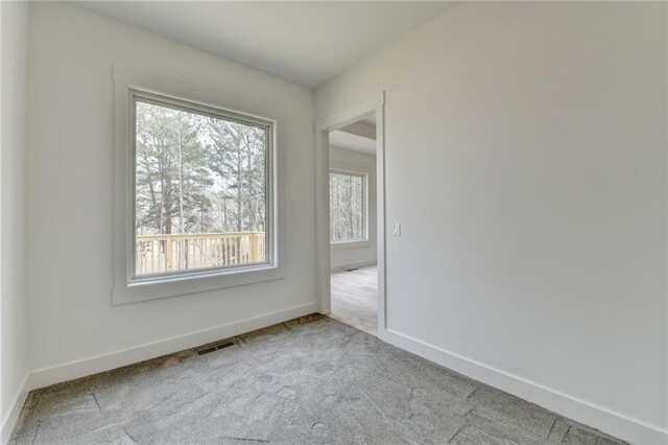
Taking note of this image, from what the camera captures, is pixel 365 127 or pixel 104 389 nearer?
pixel 104 389

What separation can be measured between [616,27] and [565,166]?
718 mm

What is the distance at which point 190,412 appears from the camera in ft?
5.66

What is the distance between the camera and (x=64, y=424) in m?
1.62

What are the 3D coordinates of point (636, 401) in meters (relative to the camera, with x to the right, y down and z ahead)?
(1.53, 0.91, 1.46)

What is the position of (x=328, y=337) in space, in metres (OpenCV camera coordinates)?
(-0.06, 1.12, 2.79)

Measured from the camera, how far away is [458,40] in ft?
7.07

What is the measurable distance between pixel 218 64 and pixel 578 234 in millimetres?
3223

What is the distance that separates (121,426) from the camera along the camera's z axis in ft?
5.26

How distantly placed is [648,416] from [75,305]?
11.6 ft

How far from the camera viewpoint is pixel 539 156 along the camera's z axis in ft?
5.79

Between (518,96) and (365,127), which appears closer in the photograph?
(518,96)

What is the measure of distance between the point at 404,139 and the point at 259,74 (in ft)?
5.75

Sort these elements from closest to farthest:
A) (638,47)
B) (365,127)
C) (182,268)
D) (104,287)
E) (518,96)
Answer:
1. (638,47)
2. (518,96)
3. (104,287)
4. (182,268)
5. (365,127)

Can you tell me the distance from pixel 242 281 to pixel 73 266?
52.0 inches

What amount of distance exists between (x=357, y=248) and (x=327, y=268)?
3367 millimetres

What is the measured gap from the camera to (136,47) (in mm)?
2373

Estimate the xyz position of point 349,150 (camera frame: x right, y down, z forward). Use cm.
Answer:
(35, -164, 661)

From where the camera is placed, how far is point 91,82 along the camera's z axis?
217 cm

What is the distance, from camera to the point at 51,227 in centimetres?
202

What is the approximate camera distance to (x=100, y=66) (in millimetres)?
2215

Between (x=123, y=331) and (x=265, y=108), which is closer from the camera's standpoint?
(x=123, y=331)

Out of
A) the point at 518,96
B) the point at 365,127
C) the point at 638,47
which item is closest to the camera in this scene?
the point at 638,47
